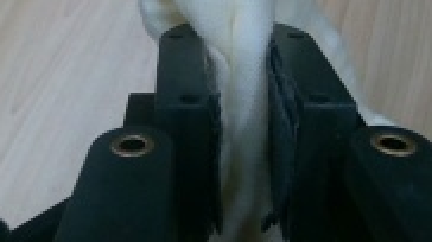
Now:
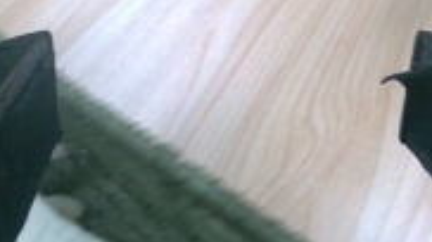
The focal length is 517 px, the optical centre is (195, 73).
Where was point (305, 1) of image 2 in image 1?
hidden
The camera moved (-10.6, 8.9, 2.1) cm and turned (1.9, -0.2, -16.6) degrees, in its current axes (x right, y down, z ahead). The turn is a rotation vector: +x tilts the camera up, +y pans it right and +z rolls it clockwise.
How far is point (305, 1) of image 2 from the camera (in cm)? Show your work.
Same point in image 1: hidden, so can't triangulate
Depth by eye ≈ 29.9 cm
